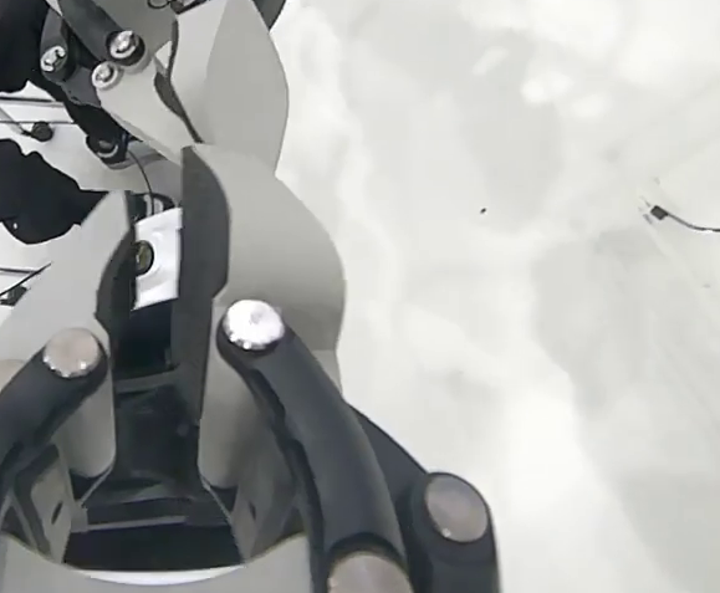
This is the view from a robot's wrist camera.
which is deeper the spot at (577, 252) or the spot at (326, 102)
spot at (326, 102)

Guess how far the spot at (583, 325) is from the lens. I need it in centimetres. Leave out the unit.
25.0

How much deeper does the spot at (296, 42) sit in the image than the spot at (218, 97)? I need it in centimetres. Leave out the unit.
19.1

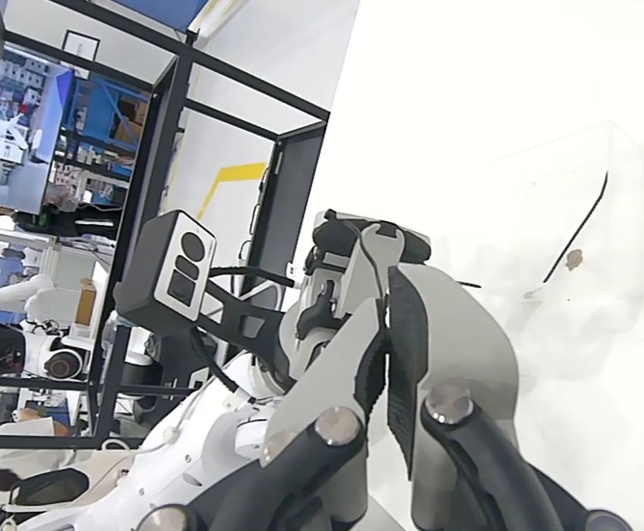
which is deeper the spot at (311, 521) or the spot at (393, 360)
spot at (393, 360)

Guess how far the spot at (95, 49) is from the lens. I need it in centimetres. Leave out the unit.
414.5

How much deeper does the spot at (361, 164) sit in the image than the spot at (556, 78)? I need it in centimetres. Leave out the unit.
22.7

